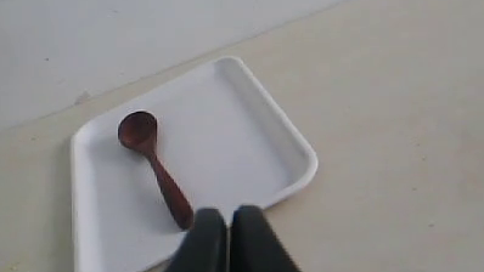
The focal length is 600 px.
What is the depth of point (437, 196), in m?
0.39
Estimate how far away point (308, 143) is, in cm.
46.5
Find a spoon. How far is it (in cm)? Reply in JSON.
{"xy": [138, 130], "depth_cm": 57.3}
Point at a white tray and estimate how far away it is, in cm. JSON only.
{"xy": [231, 148], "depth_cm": 51.4}
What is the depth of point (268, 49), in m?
0.65
